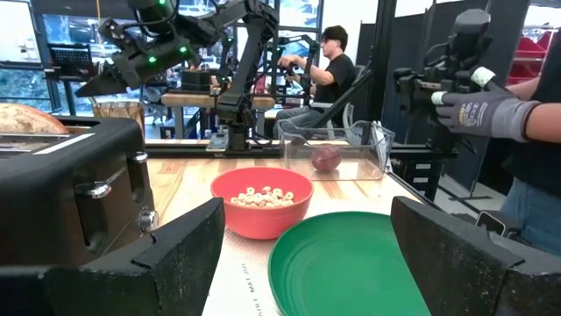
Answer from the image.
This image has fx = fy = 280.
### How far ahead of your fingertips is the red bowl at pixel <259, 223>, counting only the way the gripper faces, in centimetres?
approximately 22.4 centimetres

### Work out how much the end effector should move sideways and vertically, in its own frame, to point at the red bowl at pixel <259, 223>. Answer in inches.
1.6 inches to the left; 5.8 inches down

